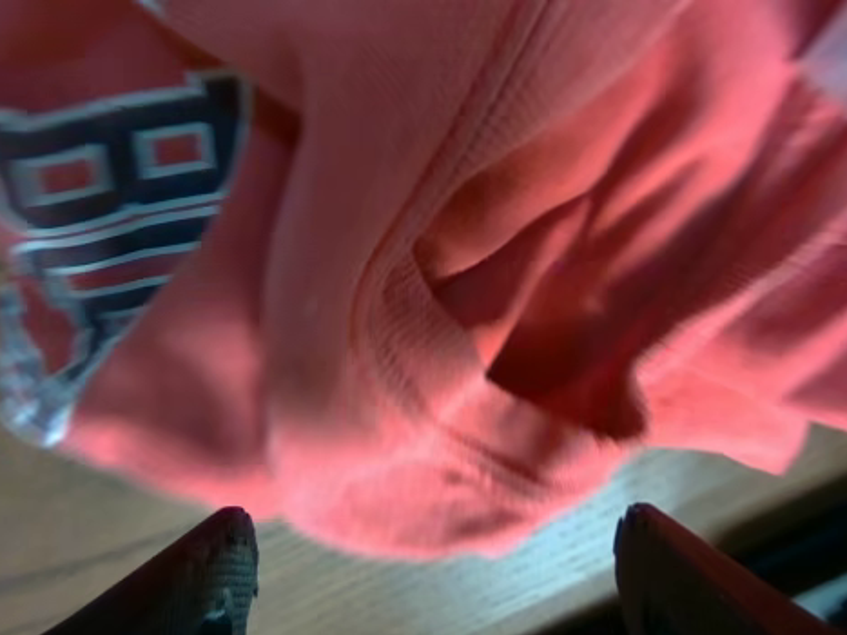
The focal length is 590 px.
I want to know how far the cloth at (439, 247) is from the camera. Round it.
12 cm

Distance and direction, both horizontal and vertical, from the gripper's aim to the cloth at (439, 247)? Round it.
0 cm right and 3 cm up

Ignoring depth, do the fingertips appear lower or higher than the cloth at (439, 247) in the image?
lower

